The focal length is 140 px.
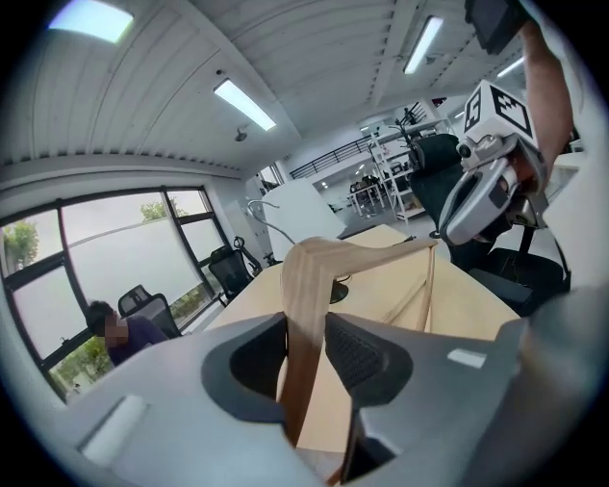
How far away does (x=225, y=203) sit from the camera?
2815 millimetres

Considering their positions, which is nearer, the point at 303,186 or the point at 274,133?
the point at 303,186

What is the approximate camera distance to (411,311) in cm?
24.6

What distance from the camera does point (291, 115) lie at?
2.225m

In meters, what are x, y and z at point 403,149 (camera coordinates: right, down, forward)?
(1.852, -1.737, 2.088)

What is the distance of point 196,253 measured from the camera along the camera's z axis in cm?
218.9

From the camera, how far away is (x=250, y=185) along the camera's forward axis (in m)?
3.986

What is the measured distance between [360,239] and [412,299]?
0.607 m

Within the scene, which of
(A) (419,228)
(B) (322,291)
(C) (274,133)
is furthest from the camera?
(C) (274,133)

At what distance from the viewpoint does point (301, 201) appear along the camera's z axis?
323 mm

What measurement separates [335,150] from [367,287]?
4768 mm

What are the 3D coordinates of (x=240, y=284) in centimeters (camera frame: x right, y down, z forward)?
(-94.0, 60.3, 197.2)

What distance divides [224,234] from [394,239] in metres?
3.118

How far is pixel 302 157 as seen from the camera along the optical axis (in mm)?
4234

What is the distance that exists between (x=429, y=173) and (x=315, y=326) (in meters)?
0.758

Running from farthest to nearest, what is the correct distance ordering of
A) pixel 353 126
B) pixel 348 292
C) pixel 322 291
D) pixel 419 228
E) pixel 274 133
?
pixel 353 126 → pixel 274 133 → pixel 419 228 → pixel 348 292 → pixel 322 291

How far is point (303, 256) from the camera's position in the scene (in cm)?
11.3

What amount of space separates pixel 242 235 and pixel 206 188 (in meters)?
1.381

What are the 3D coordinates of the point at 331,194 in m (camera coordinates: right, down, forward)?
(0.889, -1.601, 4.566)

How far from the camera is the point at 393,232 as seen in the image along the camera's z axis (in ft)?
2.290

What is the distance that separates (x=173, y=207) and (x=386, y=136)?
13.414 ft

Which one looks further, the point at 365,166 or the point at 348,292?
the point at 365,166

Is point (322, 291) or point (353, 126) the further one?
point (353, 126)
